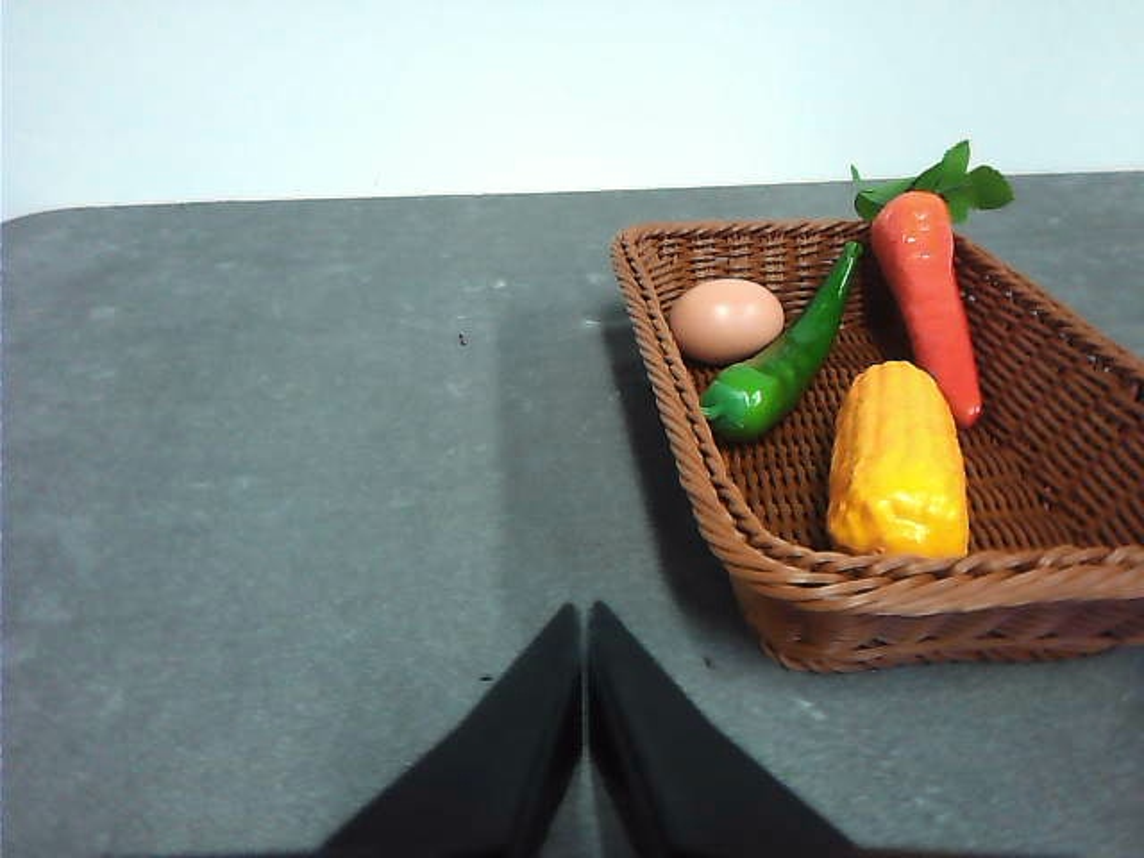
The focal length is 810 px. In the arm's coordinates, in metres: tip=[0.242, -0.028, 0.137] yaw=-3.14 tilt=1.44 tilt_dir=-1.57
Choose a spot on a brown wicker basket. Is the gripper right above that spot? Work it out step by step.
Brown wicker basket: pixel (706, 449)
Going straight down, the gripper lands: below the image
Gap right in the image: about 0.039 m
Gap up in the image: about 0.141 m
Image right, in the arm's axes = (cos(yaw), sin(yaw)) = (cos(-3.14), sin(-3.14)) = (-1.000, -0.002)
Image up, in the arm's axes = (-sin(yaw), cos(yaw)) = (0.002, -1.000)
Move = gap right * image right + gap up * image up = 0.039 * (-1.000, -0.002) + 0.141 * (0.002, -1.000) = (-0.039, -0.141) m
Target = tip + move = (0.242, -0.028) + (-0.039, -0.141) = (0.203, -0.169) m
Distance to move = sqrt((-0.039)^2 + (-0.141)^2) = 0.146 m
Lined up (within 0.02 m)? 0.146 >= 0.02, so no
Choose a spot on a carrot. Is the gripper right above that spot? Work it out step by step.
Carrot: pixel (933, 295)
Going straight down, the gripper lands: below the image
Gap right in the image: about 0.173 m
Gap up in the image: about 0.299 m
Image right, in the arm's axes = (cos(yaw), sin(yaw)) = (cos(-3.14), sin(-3.14)) = (-1.000, -0.002)
Image up, in the arm's axes = (-sin(yaw), cos(yaw)) = (0.002, -1.000)
Move = gap right * image right + gap up * image up = 0.173 * (-1.000, -0.002) + 0.299 * (0.002, -1.000) = (-0.172, -0.299) m
Target = tip + move = (0.242, -0.028) + (-0.172, -0.299) = (0.070, -0.327) m
Distance to move = sqrt((-0.172)^2 + (-0.299)^2) = 0.345 m
Lined up (within 0.02 m)? 0.345 >= 0.02, so no
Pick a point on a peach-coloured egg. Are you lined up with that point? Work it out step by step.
Peach-coloured egg: pixel (728, 320)
Going straight down, the gripper lands: below the image
Gap right in the image: about 0.071 m
Gap up in the image: about 0.295 m
Image right, in the arm's axes = (cos(yaw), sin(yaw)) = (cos(-3.14), sin(-3.14)) = (-1.000, -0.002)
Image up, in the arm's axes = (-sin(yaw), cos(yaw)) = (0.002, -1.000)
Move = gap right * image right + gap up * image up = 0.071 * (-1.000, -0.002) + 0.295 * (0.002, -1.000) = (-0.070, -0.295) m
Target = tip + move = (0.242, -0.028) + (-0.070, -0.295) = (0.172, -0.323) m
Distance to move = sqrt((-0.070)^2 + (-0.295)^2) = 0.303 m
Lined up (within 0.02 m)? 0.303 >= 0.02, so no
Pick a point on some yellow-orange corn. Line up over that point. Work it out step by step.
Yellow-orange corn: pixel (898, 462)
Going straight down, the gripper lands: below the image
Gap right in the image: about 0.104 m
Gap up in the image: about 0.143 m
Image right, in the arm's axes = (cos(yaw), sin(yaw)) = (cos(-3.14), sin(-3.14)) = (-1.000, -0.002)
Image up, in the arm's axes = (-sin(yaw), cos(yaw)) = (0.002, -1.000)
Move = gap right * image right + gap up * image up = 0.104 * (-1.000, -0.002) + 0.143 * (0.002, -1.000) = (-0.104, -0.143) m
Target = tip + move = (0.242, -0.028) + (-0.104, -0.143) = (0.138, -0.171) m
Distance to move = sqrt((-0.104)^2 + (-0.143)^2) = 0.177 m
Lined up before the move (within 0.02 m)? 0.177 >= 0.02, so no
